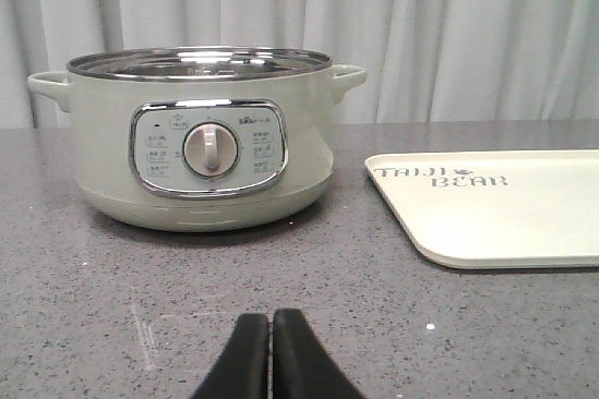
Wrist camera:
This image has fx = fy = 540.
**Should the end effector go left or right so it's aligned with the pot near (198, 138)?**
left

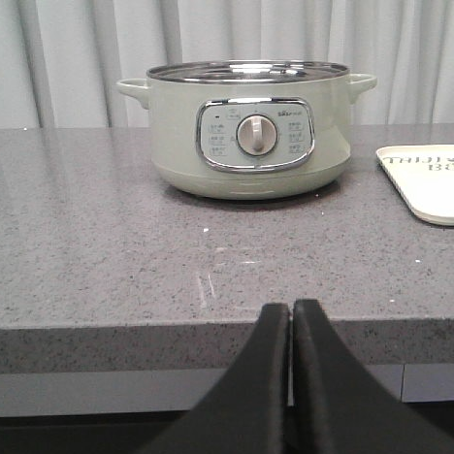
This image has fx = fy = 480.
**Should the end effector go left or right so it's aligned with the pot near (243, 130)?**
left

